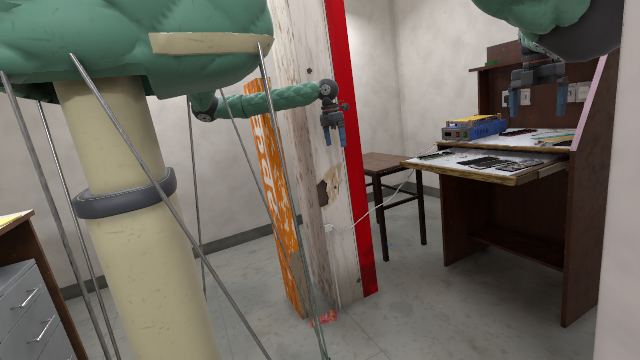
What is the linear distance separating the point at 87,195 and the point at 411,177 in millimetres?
3057

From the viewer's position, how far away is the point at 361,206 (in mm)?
1524

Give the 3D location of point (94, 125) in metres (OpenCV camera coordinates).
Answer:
(-0.326, -0.079, 0.429)

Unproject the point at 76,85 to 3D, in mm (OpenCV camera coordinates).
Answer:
(-340, -132, 414)

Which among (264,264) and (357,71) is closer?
(264,264)

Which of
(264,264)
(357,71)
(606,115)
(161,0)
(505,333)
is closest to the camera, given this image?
(161,0)

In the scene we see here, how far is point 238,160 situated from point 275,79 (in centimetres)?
74.5

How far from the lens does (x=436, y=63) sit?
255.9cm

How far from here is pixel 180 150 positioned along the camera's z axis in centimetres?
226.1

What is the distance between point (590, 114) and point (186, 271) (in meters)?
1.375

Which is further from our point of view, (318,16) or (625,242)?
(318,16)

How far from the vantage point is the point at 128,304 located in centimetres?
47.3

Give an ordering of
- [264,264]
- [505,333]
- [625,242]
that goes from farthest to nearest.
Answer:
[264,264] → [505,333] → [625,242]

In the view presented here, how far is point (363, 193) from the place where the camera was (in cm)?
151.7

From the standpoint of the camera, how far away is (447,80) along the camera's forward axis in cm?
250.1

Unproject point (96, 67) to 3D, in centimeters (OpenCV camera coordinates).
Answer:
(-28.5, -14.3, 37.8)

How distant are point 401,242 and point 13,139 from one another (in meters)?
2.620

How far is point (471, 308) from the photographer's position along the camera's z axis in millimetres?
1432

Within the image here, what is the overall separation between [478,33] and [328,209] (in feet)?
5.914

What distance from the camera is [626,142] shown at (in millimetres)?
252

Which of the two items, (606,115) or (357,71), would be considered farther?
(357,71)

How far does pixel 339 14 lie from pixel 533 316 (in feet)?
5.243

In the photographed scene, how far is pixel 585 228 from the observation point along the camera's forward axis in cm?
117.9
